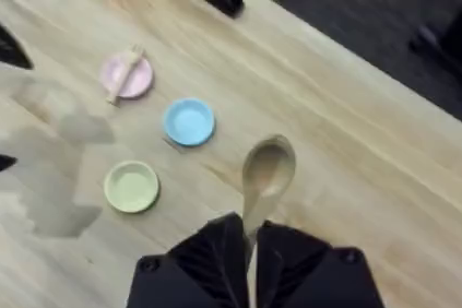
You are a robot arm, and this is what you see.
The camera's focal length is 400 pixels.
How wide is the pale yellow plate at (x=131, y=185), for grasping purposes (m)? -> approximately 0.077 m
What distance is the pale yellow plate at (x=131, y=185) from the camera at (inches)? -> approximately 23.9 in
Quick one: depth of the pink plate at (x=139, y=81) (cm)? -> approximately 64.4 cm
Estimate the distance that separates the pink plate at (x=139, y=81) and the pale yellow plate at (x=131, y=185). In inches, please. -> approximately 6.8 in
